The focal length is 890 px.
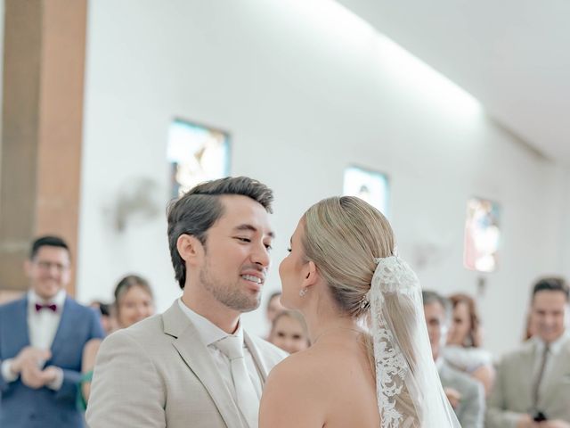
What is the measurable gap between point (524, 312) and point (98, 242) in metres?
12.8

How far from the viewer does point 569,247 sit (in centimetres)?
2027

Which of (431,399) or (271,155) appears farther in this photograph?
(271,155)

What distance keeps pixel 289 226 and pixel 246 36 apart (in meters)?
2.37

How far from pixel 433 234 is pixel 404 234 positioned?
0.92m

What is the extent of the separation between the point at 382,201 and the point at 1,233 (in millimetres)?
6869

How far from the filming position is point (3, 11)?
7.47 meters

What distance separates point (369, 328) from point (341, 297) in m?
0.15

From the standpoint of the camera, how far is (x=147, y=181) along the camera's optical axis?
850cm

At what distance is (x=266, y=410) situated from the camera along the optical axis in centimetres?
203

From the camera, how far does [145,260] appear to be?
8.64 meters

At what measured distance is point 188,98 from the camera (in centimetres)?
923

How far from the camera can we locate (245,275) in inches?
98.3

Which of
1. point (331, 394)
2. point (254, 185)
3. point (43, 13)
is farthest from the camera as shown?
point (43, 13)

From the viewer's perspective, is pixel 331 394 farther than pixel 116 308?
No

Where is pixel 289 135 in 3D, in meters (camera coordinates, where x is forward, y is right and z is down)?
(10.91, 0.05, -0.95)

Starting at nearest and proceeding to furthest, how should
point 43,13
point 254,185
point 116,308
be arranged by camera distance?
point 254,185, point 116,308, point 43,13

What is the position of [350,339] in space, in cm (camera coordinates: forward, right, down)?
(217, 16, 30)

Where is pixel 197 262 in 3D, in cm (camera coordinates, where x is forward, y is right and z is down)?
(254, -25, 14)

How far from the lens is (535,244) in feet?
64.5

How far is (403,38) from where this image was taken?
1221 centimetres

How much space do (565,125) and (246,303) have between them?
15.1 m

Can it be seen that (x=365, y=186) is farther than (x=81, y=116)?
Yes
